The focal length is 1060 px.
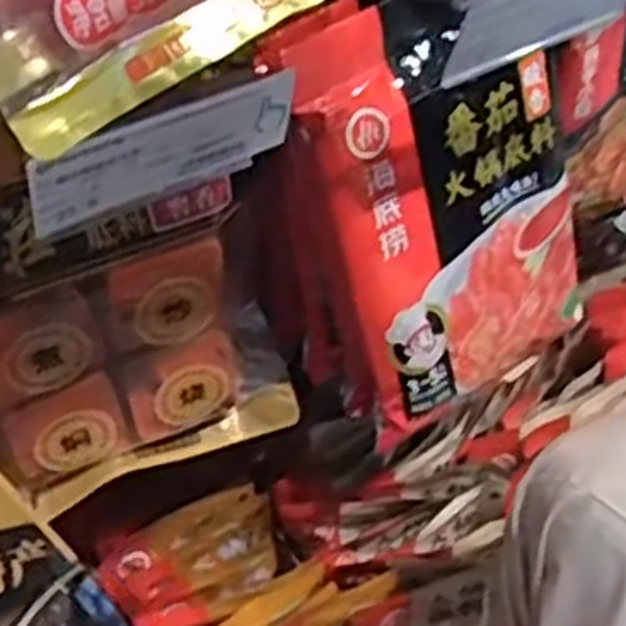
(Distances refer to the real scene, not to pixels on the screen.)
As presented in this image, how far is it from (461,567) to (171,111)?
0.409m

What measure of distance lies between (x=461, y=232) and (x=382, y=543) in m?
0.252

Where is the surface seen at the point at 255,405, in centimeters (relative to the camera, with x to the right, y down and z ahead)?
(-3.2, 5.1, 59.3)

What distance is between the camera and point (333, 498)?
68.1cm

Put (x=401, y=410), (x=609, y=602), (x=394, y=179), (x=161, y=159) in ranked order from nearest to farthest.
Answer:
(x=161, y=159)
(x=609, y=602)
(x=394, y=179)
(x=401, y=410)

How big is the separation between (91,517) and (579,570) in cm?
33.0

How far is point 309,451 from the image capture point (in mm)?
711

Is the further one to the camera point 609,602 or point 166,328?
point 166,328

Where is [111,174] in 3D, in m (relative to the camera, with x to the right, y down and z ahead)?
(-0.065, -0.044, 0.342)

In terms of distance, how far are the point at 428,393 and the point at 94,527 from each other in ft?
0.798

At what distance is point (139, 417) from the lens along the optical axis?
1.808ft

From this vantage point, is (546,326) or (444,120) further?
(546,326)

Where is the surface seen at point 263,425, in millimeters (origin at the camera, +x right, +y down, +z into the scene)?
(-28, 63, 594)

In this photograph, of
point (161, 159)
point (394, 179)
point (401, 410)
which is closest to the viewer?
point (161, 159)

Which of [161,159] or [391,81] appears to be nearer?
[161,159]

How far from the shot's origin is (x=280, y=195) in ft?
1.766

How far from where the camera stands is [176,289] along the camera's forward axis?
19.56 inches

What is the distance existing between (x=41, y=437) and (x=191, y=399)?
7.8 cm

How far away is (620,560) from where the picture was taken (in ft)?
1.475

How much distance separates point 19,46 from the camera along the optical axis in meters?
0.306

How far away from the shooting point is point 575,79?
581 millimetres

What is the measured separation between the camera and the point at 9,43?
30.5 cm

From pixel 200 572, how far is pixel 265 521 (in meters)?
0.052
